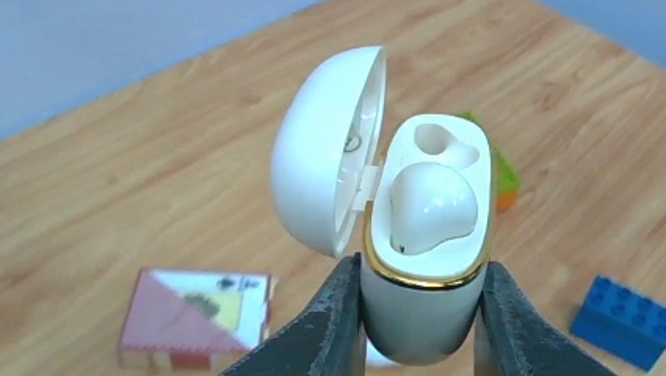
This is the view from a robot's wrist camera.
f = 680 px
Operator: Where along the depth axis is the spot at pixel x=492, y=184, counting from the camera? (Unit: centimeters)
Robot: 12.8 centimeters
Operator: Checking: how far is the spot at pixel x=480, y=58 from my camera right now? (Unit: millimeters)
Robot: 730 millimeters
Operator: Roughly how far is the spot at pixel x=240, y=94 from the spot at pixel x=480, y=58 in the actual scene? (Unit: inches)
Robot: 10.3 inches
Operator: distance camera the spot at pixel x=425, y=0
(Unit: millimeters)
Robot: 807 millimeters
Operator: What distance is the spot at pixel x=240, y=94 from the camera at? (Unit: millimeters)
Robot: 658 millimeters
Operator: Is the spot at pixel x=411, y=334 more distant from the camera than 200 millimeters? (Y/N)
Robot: N
